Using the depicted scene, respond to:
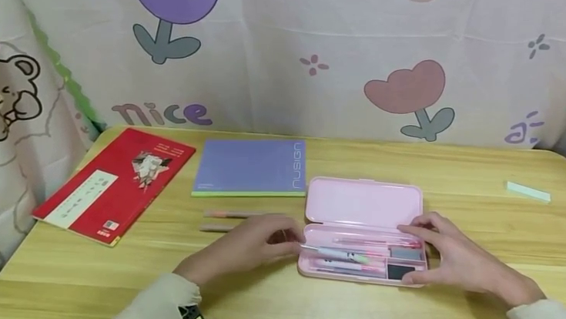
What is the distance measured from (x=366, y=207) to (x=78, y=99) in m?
0.596

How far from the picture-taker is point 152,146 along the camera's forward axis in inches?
29.76

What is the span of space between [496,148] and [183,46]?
67.8 cm

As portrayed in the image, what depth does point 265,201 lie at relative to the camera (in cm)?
66.9

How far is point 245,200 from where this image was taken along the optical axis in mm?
670

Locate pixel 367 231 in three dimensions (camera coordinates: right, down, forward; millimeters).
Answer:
(143, 133, 612)

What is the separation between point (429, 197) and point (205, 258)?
41.1cm

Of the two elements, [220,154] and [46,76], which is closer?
[46,76]

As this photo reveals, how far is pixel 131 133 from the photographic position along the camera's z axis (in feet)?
2.569

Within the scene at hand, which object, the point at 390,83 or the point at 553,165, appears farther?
the point at 553,165

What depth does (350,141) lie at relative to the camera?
76.0cm

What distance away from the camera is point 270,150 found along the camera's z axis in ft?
2.447

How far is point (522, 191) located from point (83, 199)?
80.5 centimetres

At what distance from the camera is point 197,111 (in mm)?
744

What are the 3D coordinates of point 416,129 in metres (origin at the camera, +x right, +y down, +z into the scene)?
(0.279, -0.069, 0.722)

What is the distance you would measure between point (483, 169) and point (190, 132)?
619 mm

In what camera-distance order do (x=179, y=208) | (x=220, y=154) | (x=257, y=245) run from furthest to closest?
(x=220, y=154) > (x=179, y=208) > (x=257, y=245)

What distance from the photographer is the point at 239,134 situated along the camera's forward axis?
2.563ft

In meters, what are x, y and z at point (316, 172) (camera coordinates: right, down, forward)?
(0.068, 0.028, 0.713)

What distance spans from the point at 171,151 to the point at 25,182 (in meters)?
0.229

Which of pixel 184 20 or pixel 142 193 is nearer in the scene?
pixel 184 20

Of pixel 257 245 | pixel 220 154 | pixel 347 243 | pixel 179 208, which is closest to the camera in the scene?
pixel 257 245

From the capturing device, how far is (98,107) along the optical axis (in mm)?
757
